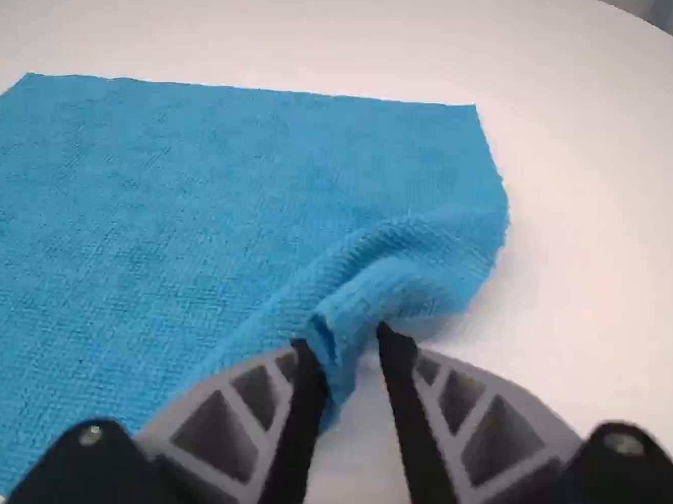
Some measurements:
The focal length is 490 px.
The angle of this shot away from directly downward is 48°.
